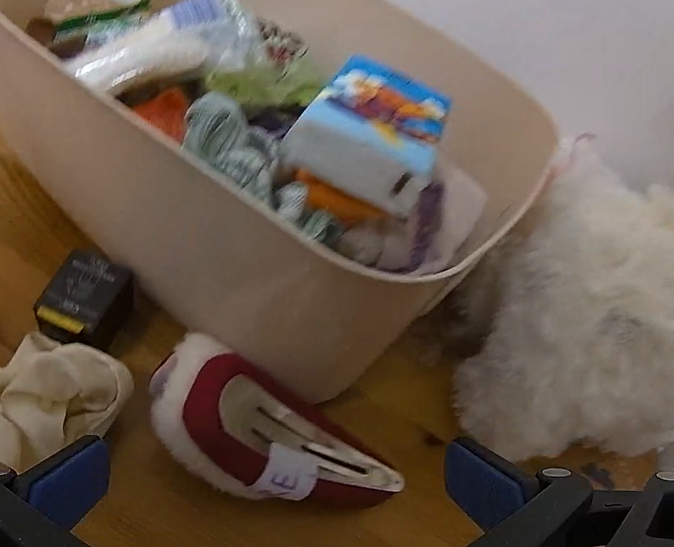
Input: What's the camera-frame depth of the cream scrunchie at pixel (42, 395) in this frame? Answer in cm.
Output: Estimated at 13.6 cm.
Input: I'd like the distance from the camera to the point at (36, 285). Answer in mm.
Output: Approximately 194 mm.
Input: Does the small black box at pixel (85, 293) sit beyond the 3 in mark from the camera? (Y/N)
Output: Y
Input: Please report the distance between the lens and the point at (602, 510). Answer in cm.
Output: Close to 6.8 cm.
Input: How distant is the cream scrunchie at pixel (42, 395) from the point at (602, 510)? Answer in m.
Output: Roughly 0.186 m.
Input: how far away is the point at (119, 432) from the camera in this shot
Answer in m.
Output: About 0.164 m.
